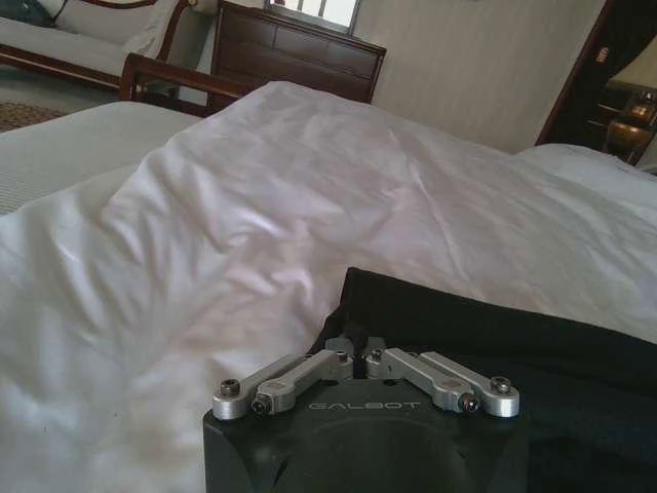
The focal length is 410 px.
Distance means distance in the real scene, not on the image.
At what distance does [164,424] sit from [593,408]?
245 mm

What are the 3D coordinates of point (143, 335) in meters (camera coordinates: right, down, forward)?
(-0.119, 0.053, 0.257)

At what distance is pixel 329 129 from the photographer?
89.9cm

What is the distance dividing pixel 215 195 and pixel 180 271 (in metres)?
0.13

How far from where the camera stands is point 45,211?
294 mm

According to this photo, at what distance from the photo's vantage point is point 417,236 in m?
0.47

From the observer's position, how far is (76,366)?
0.21m

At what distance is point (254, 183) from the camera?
471 mm

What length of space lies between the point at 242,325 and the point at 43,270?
0.396 feet

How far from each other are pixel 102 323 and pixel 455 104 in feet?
11.65

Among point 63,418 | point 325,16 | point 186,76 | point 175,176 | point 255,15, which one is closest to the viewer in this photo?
point 63,418

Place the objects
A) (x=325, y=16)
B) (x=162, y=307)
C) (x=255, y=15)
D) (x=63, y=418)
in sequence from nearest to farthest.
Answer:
(x=63, y=418) → (x=162, y=307) → (x=255, y=15) → (x=325, y=16)

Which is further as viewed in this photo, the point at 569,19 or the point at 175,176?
the point at 569,19

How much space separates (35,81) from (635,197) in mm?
3579

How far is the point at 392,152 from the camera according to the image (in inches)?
32.71

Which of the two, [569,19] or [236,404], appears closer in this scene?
[236,404]

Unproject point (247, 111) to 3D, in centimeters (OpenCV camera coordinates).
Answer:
(-18.2, -31.0, 89.4)

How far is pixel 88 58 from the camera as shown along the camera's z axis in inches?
98.49

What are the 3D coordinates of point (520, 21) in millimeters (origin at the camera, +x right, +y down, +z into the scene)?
(1462, -1770, 3090)

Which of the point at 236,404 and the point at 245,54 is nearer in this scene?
the point at 236,404

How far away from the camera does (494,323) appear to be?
0.29 m

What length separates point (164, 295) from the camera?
29.2 cm

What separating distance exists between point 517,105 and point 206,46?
2502mm
